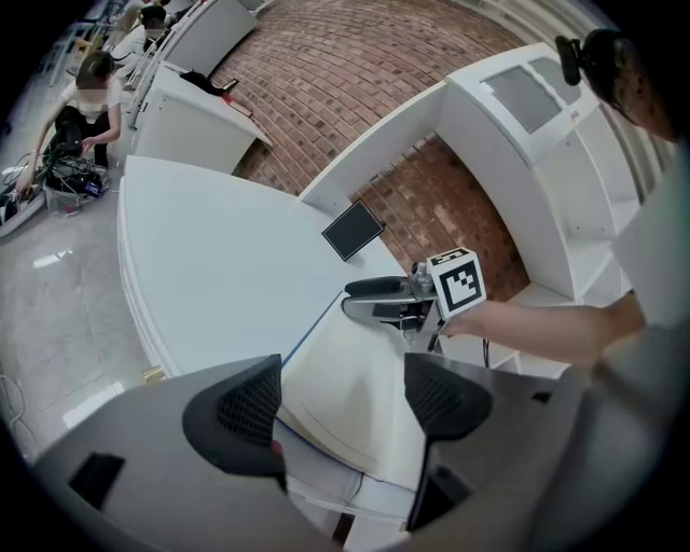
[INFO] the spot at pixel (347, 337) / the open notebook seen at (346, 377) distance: 6 centimetres
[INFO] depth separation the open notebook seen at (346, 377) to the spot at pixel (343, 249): 21 centimetres
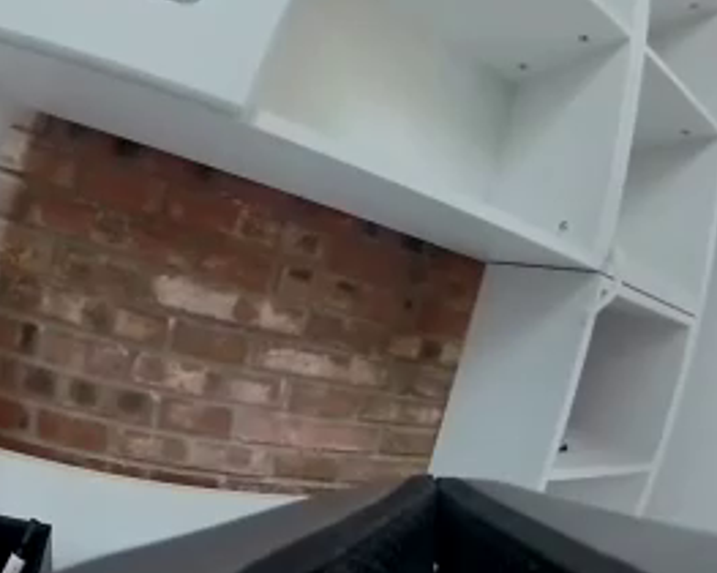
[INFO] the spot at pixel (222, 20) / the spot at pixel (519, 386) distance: 52 centimetres
